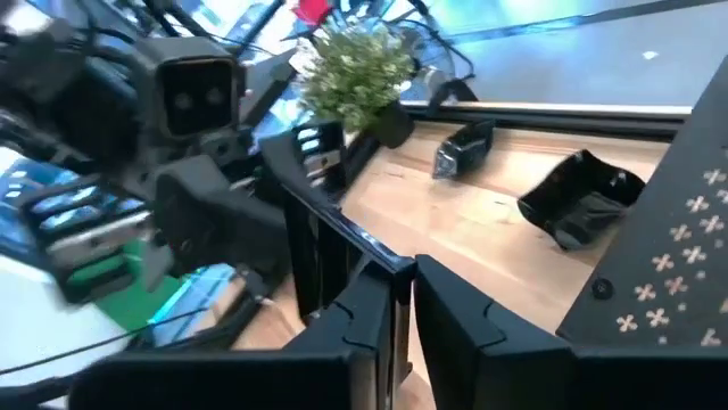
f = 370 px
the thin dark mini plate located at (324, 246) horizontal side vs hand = left
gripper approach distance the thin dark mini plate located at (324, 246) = 21 mm
